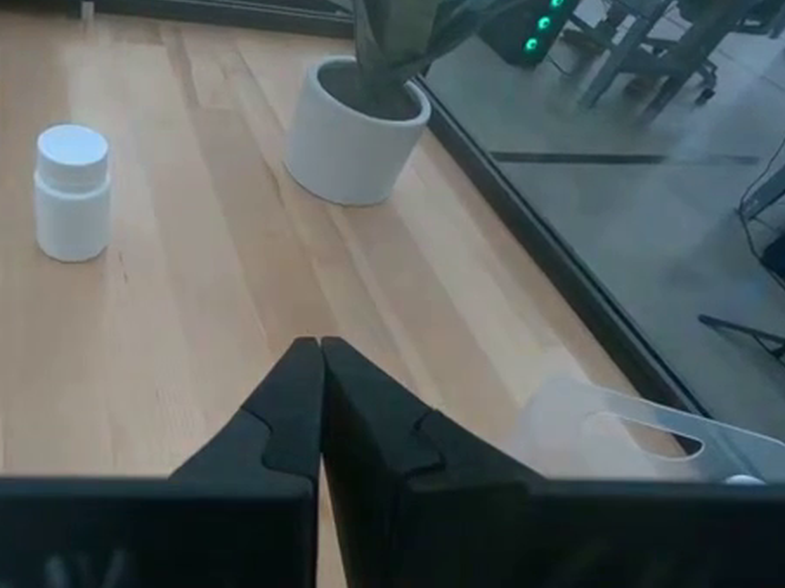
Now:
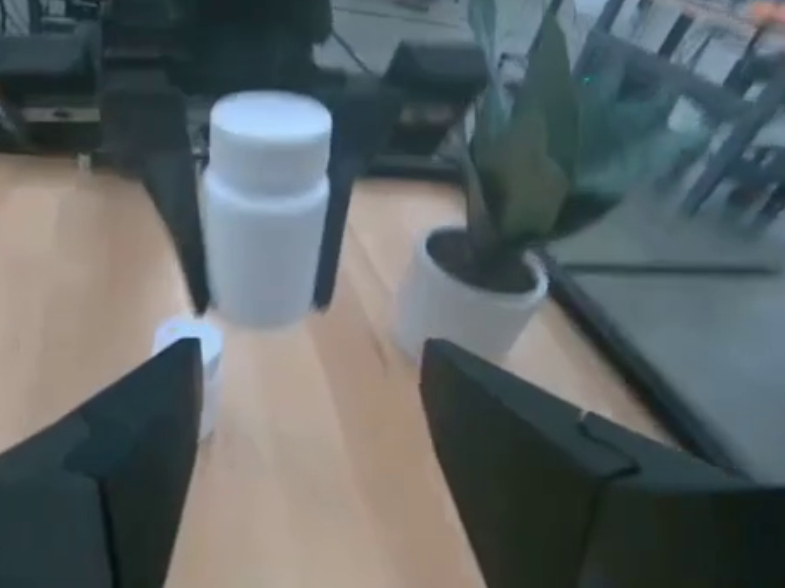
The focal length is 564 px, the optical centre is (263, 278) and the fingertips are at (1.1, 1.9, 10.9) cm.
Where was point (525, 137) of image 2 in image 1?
out of view
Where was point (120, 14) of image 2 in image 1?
out of view
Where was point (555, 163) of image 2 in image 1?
out of view
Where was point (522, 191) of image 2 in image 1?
[399, 3]
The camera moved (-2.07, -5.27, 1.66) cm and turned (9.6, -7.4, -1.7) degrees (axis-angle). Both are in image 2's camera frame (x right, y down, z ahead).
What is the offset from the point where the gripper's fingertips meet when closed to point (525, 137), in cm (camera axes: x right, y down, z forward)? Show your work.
Match in image 1: out of view, so can't triangulate
Depth by eye ≈ 30.2 cm
Right of the camera ≈ 14.2 cm
Down from the camera ≈ -7.6 cm
From the fingertips = (right, down, depth) − fingertips = (14.2, -7.6, 30.2) − (1.1, 1.9, 10.9) = (13.1, -9.5, 19.3) cm
Between the fingers? no
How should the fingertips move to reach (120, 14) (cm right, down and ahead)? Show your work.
Match in image 1: out of view, so can't triangulate
Depth by eye ≈ 19.2 cm
Right of the camera = (x − centre x) × depth / focal length = (120 − 263) × 19.2 / 564 = -4.9 cm
Down from the camera = (y − centre y) × depth / focal length = (14 − 278) × 19.2 / 564 = -9.0 cm
From the fingertips = (right, down, depth) − fingertips = (-4.9, -9.0, 19.2) − (1.1, 1.9, 10.9) = (-6.0, -10.9, 8.3) cm
Between the fingers? no
